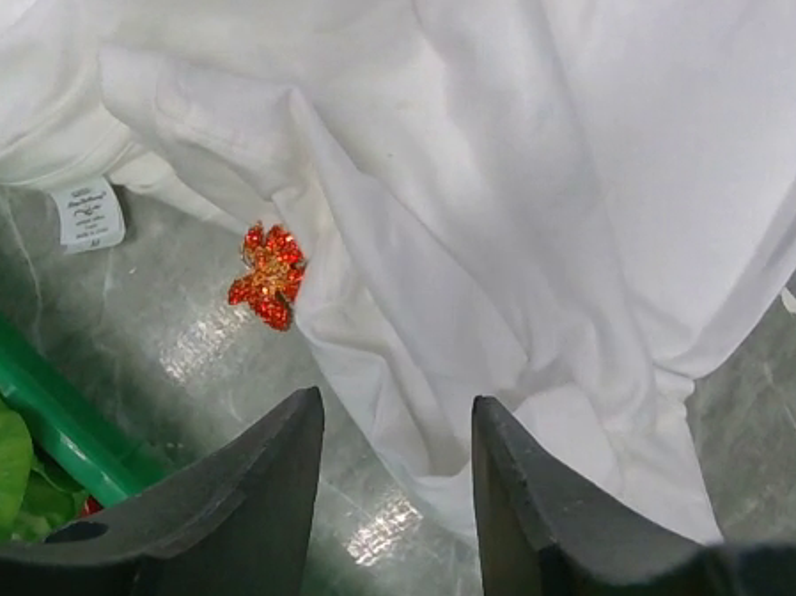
How far left or right of the fingertips is the white garment seen at x=554, y=135? [inches] A rough figure will do.
right by 2
I want to know how far the white garment seen at x=554, y=135 is from the camera. [inches] A rough figure will do. Just the number.
11
